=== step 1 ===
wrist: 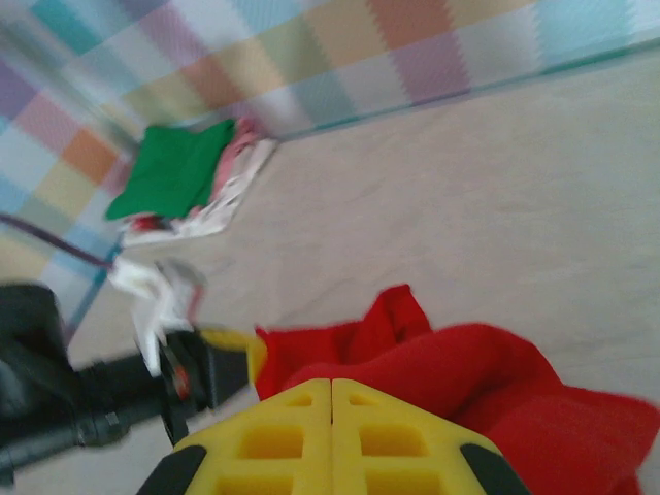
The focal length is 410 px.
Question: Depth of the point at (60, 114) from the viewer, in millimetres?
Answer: 768mm

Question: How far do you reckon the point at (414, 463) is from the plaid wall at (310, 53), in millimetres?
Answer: 603mm

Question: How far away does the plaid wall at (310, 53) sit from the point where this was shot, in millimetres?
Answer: 575mm

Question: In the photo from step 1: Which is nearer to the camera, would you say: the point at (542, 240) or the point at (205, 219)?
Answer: The point at (542, 240)

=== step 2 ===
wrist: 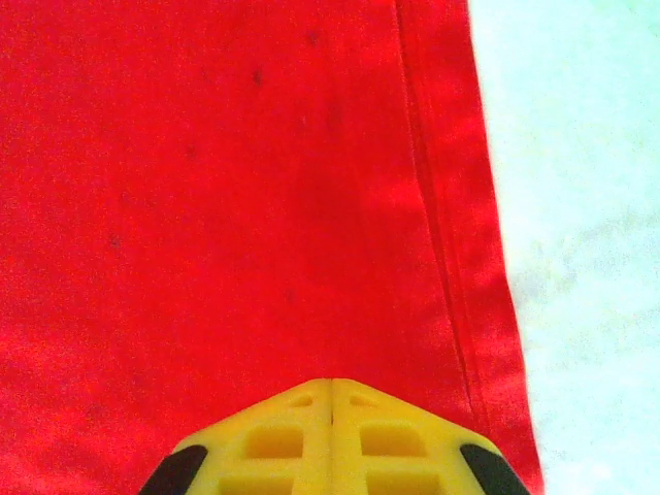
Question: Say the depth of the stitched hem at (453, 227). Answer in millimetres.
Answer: 118mm

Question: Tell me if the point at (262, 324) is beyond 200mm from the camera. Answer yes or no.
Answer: No

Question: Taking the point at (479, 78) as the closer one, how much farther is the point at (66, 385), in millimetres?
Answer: 37mm

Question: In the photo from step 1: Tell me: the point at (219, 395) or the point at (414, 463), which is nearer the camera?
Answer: The point at (414, 463)

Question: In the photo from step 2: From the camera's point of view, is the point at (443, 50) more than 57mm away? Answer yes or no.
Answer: Yes

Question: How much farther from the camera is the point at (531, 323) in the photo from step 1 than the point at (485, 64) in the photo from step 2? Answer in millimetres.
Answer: 234mm

